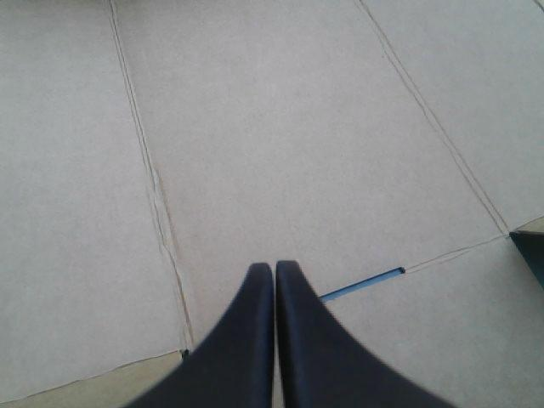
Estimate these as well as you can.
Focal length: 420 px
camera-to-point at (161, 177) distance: 25 centimetres
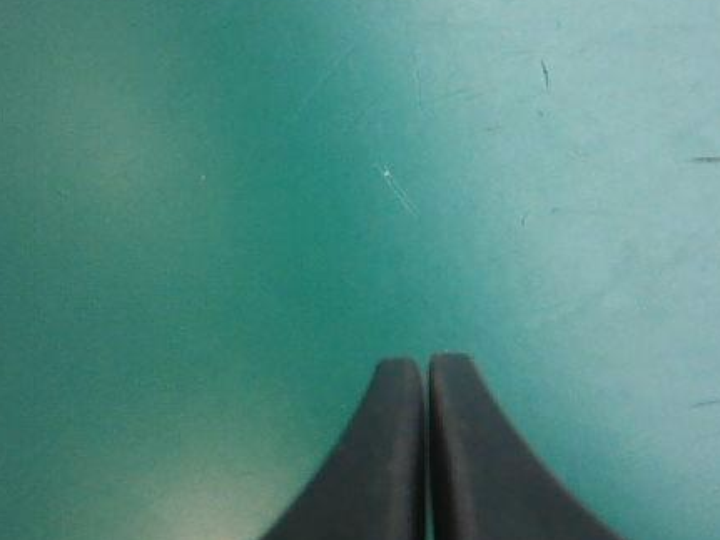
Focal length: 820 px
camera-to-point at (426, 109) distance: 22 centimetres
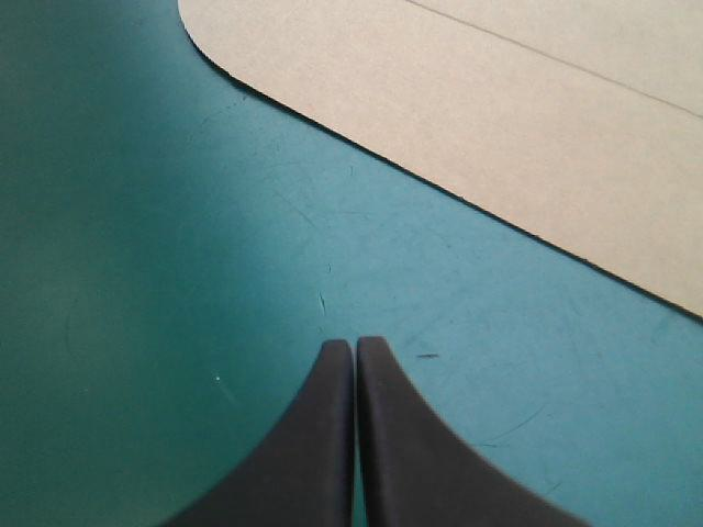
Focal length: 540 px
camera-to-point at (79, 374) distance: 22 centimetres
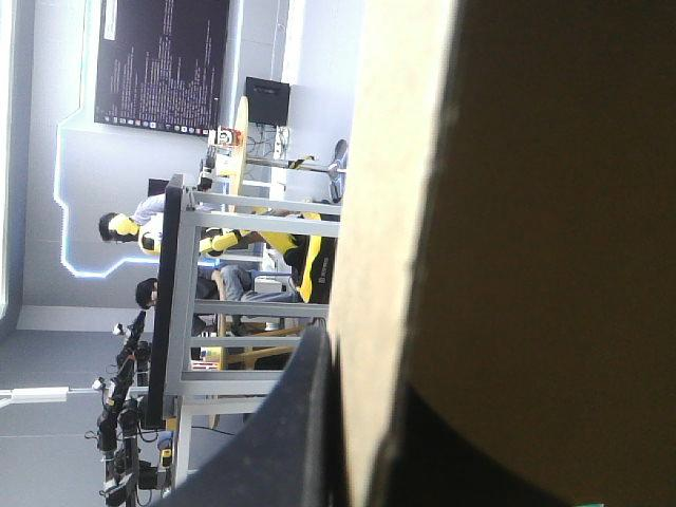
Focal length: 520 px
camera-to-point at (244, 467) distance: 7 centimetres
